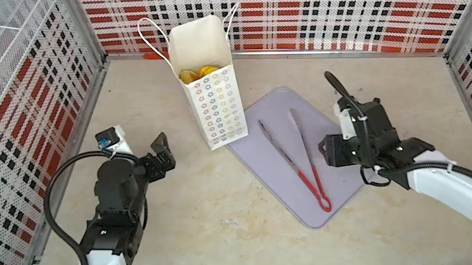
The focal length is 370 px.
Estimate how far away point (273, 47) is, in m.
1.276
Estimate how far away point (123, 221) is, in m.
0.630
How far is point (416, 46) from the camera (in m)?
1.249
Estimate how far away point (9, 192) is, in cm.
83.3
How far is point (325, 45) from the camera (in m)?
1.272
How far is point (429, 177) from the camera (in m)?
0.565
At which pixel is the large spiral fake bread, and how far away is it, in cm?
(189, 76), 97.5 cm
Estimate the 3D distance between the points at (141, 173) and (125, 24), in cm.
62.9
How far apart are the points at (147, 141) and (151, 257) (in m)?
0.309
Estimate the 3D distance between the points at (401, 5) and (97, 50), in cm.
98.2
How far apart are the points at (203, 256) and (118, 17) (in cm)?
75.2
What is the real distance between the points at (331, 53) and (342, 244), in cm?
66.4
